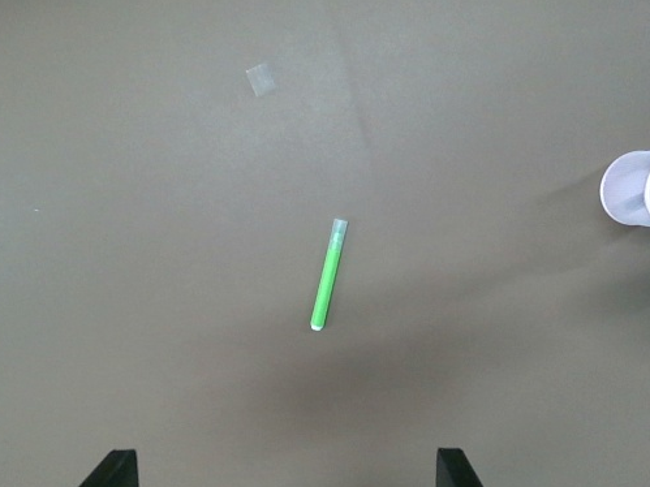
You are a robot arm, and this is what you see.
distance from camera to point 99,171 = 0.578 m
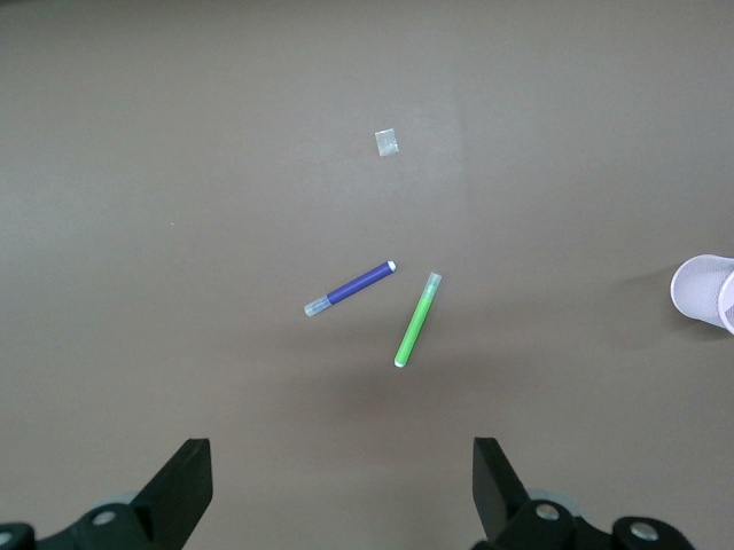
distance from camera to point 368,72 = 0.545 m
